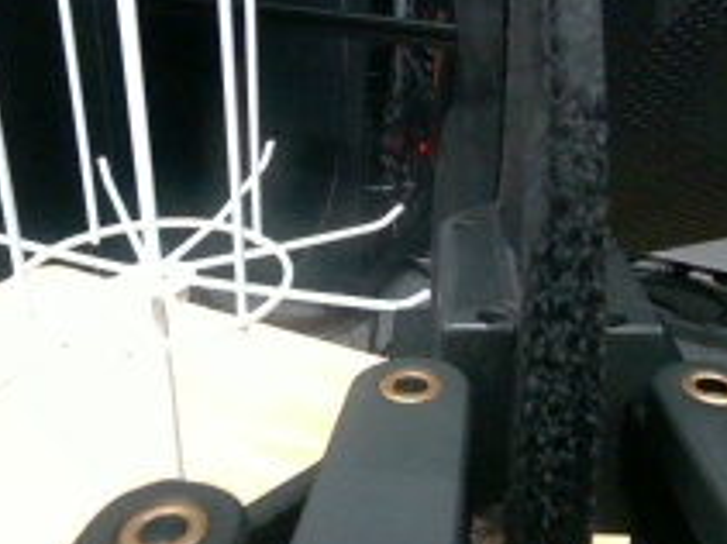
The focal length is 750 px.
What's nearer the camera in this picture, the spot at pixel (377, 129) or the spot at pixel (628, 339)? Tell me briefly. The spot at pixel (628, 339) is the nearer one.
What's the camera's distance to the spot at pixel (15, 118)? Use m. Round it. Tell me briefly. It's 1.4 metres away.
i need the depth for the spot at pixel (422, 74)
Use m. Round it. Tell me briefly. Maybe 2.1 metres.
